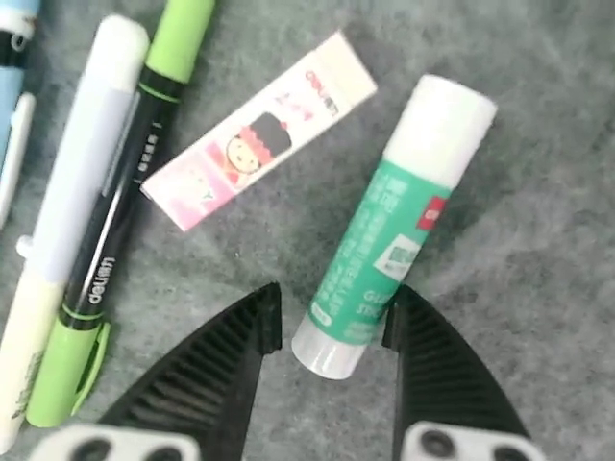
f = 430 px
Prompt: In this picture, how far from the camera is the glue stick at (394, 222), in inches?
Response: 4.1

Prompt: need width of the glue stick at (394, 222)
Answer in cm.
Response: 1.9

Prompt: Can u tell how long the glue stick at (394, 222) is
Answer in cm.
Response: 8.1

